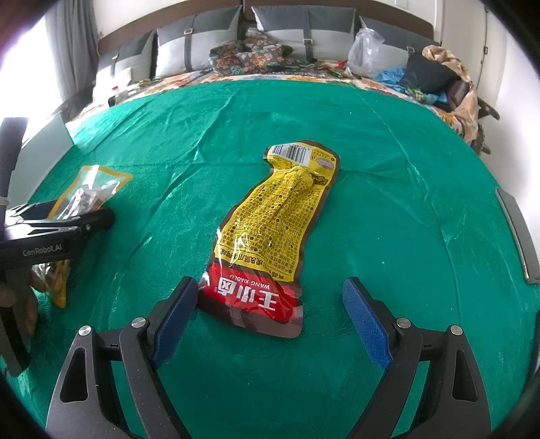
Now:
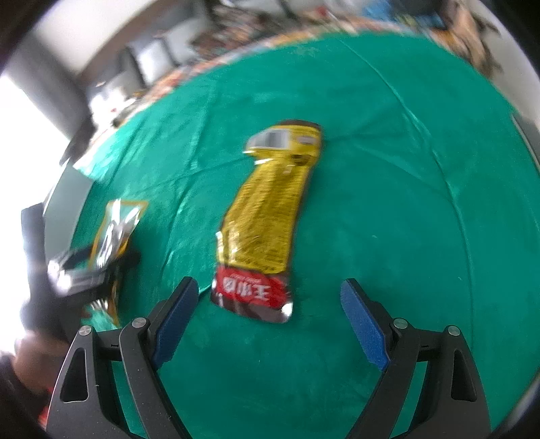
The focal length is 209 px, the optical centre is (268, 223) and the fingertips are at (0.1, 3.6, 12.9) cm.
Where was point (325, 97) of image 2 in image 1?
[340, 135]
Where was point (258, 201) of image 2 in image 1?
[274, 203]
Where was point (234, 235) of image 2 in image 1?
[242, 233]
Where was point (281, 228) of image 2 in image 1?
[294, 237]
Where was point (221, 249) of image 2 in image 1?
[221, 244]
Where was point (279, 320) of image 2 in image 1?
[284, 335]
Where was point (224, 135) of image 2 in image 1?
[236, 139]
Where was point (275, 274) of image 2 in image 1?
[285, 283]
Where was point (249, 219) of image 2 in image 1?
[263, 219]
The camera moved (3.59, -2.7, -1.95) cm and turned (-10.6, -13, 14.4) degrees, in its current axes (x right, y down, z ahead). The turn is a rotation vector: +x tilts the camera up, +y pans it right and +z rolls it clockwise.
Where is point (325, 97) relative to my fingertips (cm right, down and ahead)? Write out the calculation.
Match in image 1: (340, 135)
Lens distortion: too large to triangulate
Estimated depth ≈ 20.1 cm
Right of the camera ≈ 6.6 cm
Down from the camera ≈ -14.4 cm
From the fingertips = (right, down, depth) - fingertips = (6.6, -14.4, 20.1) - (0.1, 3.6, 12.9) = (6.5, -18.0, 7.2) cm
Is that point where the fingertips would close? no
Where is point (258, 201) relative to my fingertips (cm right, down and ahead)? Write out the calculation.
Match in image 1: (274, 203)
Lens distortion: small
Corrected for the turn = (274, 203) rotated by (10.6, 13, -14.4) degrees = (313, 155)
Shift in x = 313 - 258 = 55 px
Pixels from centre = 313 - 268 = 45 px
Depth = (focal length · move right - pixels from centre · move ahead) / shift = (209 · 3.59 - 45 · (-1.95)) / 55 = (750.31 - (-87.75)) / 55 = 838.06 / 55 = 15.2 cm
Right of the camera = (x - centre x) · depth / focal length = (258 - 268) · 15.2 / 209 = -0.7 cm
Down from the camera = (y - centre y) · depth / focal length = (201 - 223) · 15.2 / 209 = -1.6 cm
From the fingertips = (right, down, depth) - fingertips = (-0.7, -1.6, 15.2) - (0.1, 3.6, 12.9) = (-0.8, -5.2, 2.3) cm
Is that point where the fingertips would close? no
